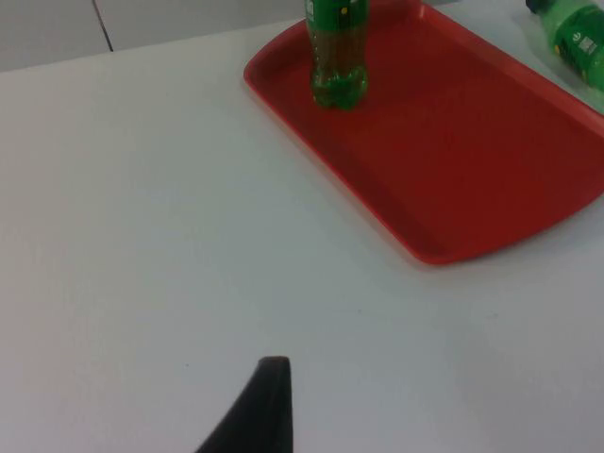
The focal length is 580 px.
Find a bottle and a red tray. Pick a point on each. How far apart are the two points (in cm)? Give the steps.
Bottle: pixel (336, 23), depth ≈ 53.3 cm
Red tray: pixel (468, 153), depth ≈ 56.3 cm
Difference across the image ≈ 17.3 cm
Depth difference = 56.3 - 53.3 = 3.0 cm
Distance = √(difference across the image² + depth difference²) = √(17.3² + 3.0²) = 17.6 cm
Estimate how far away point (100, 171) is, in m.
0.580
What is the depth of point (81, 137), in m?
0.614
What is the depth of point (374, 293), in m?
0.469
